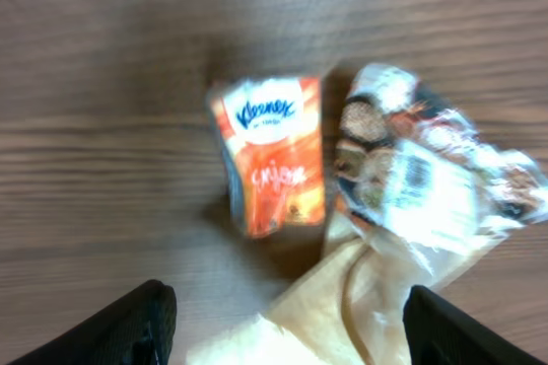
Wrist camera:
**How far are the tips of the gripper jaws from the white barcode label @ column 430, row 199, in centimetres?**
8.1 centimeters.

